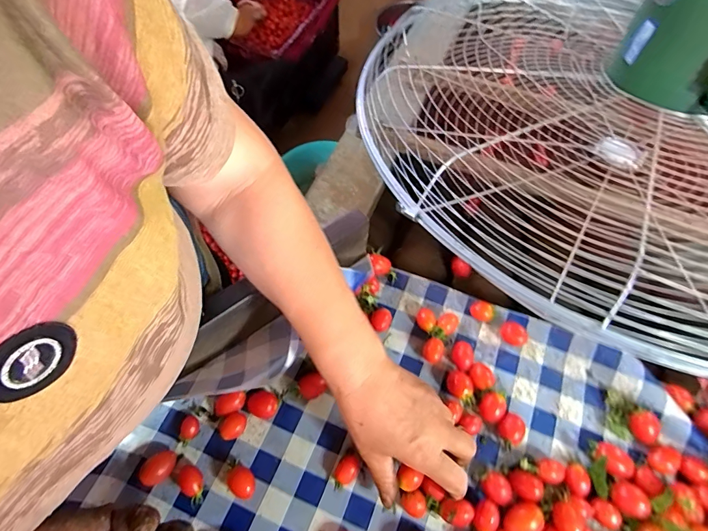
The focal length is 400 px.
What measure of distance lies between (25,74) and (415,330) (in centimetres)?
40.4

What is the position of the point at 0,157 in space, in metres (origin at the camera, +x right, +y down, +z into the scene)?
(-0.118, -0.036, 0.134)

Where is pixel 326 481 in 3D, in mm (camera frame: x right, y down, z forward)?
(-26, 207, 384)

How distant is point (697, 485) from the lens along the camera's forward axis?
0.39 m

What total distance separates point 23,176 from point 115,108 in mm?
41

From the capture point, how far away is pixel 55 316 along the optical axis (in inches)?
6.59

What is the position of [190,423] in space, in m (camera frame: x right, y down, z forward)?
(-0.159, 0.154, 0.392)

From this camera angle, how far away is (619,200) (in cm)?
50.5

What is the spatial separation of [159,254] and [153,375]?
0.237 ft

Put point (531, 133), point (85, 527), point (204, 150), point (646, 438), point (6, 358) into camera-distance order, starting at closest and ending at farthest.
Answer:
1. point (6, 358)
2. point (204, 150)
3. point (85, 527)
4. point (646, 438)
5. point (531, 133)

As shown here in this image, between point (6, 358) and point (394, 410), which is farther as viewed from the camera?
point (394, 410)

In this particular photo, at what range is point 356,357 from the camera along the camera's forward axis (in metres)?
0.33

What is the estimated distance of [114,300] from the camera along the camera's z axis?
0.600ft

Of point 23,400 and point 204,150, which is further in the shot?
point 204,150

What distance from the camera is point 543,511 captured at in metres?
0.36

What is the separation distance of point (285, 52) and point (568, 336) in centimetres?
152.3

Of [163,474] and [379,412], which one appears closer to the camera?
[379,412]

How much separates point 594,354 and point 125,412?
45.7 cm

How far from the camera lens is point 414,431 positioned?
0.33 metres

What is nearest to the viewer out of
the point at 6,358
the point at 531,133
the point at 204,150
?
the point at 6,358

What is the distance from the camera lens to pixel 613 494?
374 mm

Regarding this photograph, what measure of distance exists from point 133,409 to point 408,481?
0.823ft

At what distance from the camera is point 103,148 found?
15.6 centimetres
